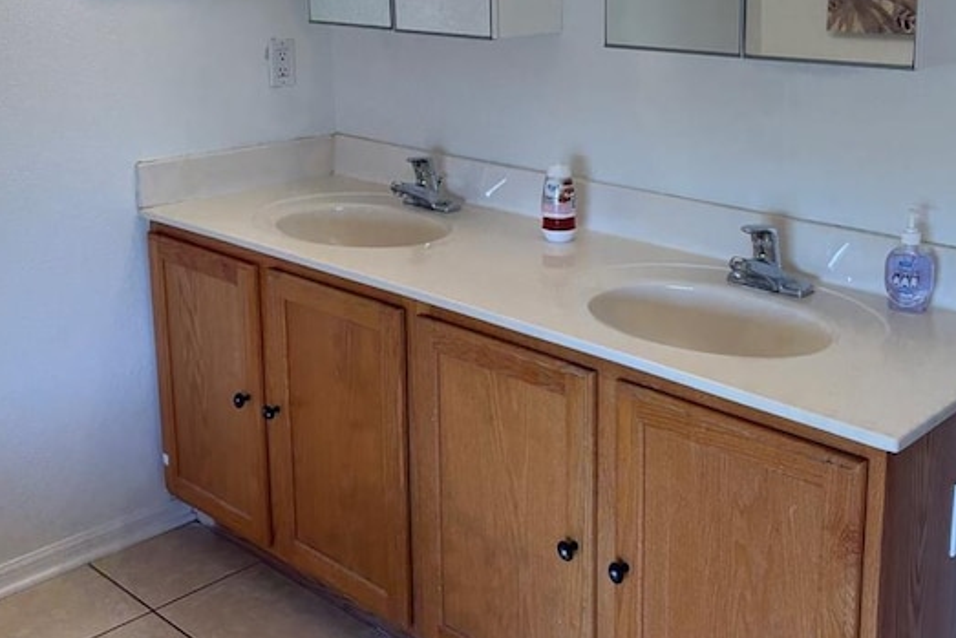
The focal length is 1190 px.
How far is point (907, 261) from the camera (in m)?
1.929
